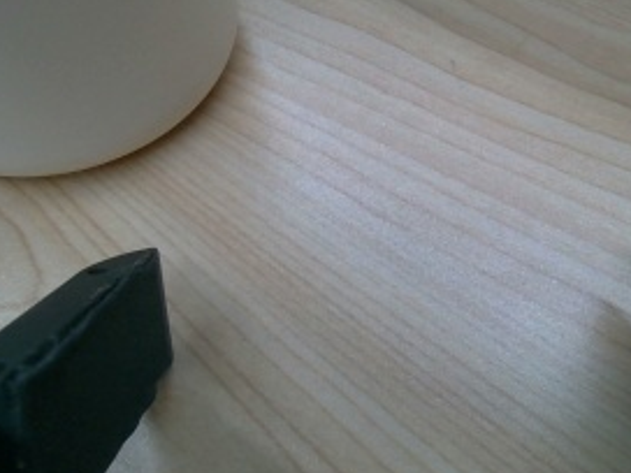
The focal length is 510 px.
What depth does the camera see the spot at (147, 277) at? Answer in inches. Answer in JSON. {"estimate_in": 3.1}
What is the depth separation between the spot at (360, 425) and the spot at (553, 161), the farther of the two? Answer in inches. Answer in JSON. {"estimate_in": 0.8}
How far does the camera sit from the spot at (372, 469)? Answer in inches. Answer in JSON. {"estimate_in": 3.6}
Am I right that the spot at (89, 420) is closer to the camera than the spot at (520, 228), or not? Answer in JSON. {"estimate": true}
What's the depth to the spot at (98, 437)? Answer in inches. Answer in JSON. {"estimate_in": 2.6}
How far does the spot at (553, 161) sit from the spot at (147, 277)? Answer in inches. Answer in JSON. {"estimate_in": 3.6}
